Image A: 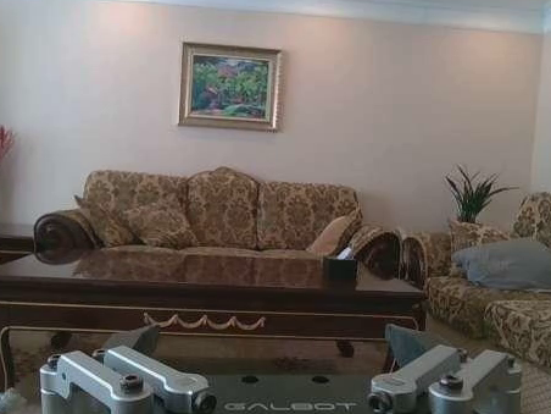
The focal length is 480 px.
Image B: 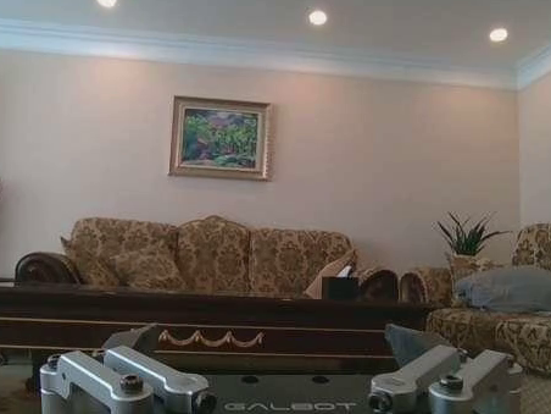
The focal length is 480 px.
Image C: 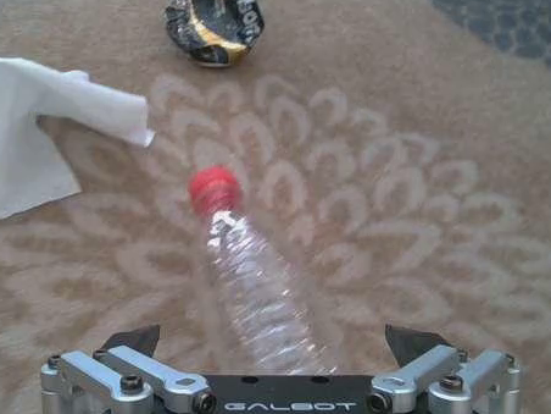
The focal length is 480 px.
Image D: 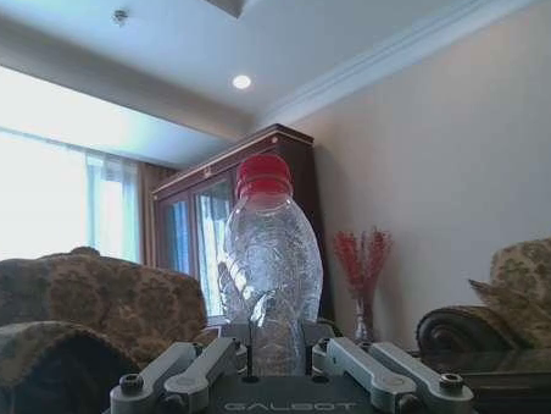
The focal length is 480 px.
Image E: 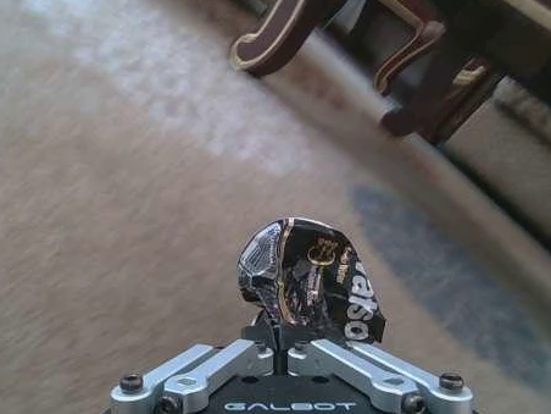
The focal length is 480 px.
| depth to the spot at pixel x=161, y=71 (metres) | 0.6 |
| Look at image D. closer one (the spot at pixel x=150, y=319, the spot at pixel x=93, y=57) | spot at pixel x=150, y=319 |
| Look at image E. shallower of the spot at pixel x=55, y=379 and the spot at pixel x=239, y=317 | spot at pixel x=55, y=379 |
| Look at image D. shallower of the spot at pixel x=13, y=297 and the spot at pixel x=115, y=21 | spot at pixel x=13, y=297 |
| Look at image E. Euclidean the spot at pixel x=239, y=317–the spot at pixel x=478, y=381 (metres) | 0.3 |
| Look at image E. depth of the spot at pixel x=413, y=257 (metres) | 0.6 |
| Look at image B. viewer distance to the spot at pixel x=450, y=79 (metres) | 4.2 |
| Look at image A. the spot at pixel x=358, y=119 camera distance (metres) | 3.9 |
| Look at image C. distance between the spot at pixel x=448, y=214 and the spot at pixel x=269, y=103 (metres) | 0.2 |
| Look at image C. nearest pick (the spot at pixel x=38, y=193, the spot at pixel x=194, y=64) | spot at pixel x=38, y=193 |
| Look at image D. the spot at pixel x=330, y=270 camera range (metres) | 3.2 |
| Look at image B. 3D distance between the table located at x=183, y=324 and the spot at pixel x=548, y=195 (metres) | 3.3 |
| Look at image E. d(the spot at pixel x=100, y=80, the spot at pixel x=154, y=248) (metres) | 0.2 |
